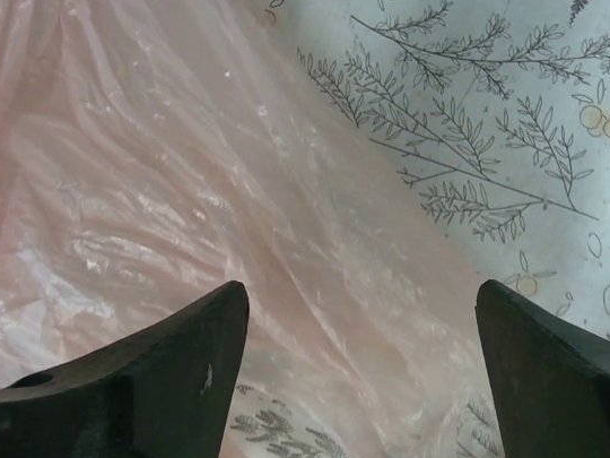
| point-to-point distance the surface at 565,187–the surface at 382,346 | 0.107 metres |
| range to the surface at 171,14 | 0.225 metres |
| the surface at 299,33 distance to camera | 0.224 metres |
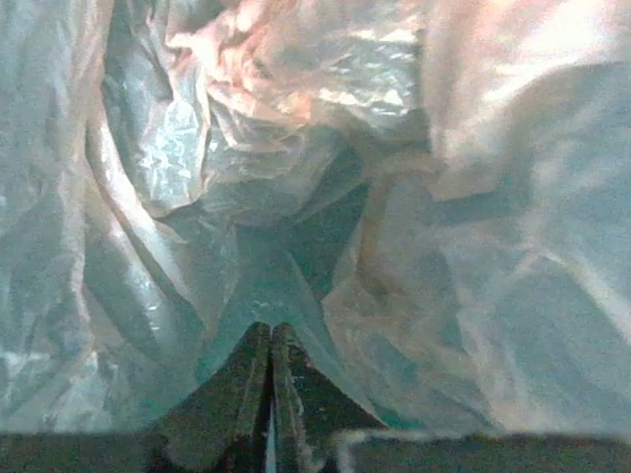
| point-to-point distance the surface at 224,441–the surface at 255,341 | 0.052 metres |
| range to the surface at 196,423 | 0.078 metres |
| the surface at 255,341 distance to camera | 0.123 metres |
